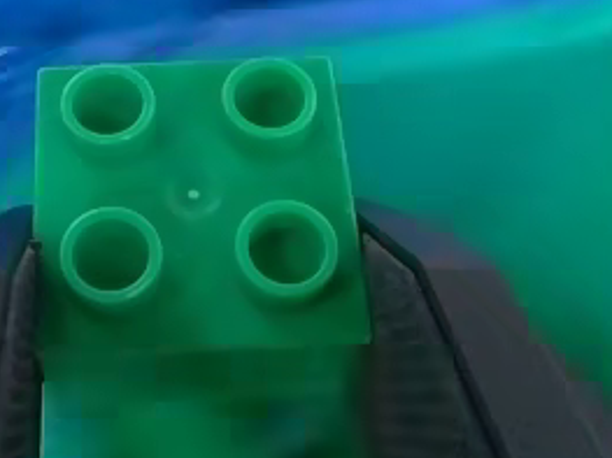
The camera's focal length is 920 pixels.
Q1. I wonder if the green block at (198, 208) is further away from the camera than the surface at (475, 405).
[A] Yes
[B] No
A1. [A]

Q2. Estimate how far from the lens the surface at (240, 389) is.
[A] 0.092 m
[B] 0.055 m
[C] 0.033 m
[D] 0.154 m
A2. [A]

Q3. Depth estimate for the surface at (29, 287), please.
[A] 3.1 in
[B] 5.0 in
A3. [A]

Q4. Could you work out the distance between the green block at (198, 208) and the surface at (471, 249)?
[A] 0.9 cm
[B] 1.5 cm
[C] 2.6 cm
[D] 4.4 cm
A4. [C]

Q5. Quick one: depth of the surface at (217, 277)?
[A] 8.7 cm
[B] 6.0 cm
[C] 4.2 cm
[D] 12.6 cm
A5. [A]

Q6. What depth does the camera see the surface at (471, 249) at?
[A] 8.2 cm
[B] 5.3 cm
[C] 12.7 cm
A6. [A]

